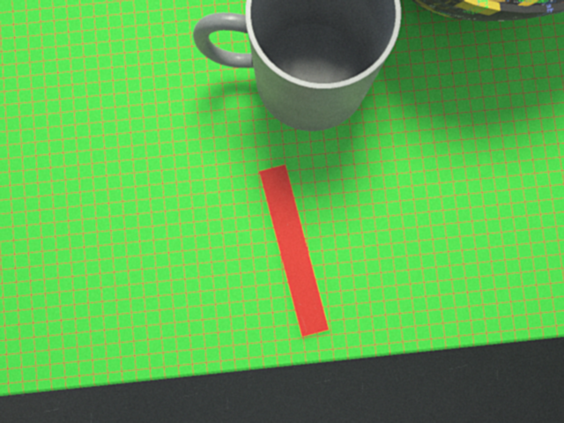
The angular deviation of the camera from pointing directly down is 5°.
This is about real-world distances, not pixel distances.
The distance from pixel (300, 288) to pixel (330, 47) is 17.6 cm.
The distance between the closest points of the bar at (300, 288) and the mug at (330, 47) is 2.7 cm.
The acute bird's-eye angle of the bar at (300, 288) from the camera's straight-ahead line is 17°.
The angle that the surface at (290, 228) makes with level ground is 0°.
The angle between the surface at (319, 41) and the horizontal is 0°.
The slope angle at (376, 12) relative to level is 90°.
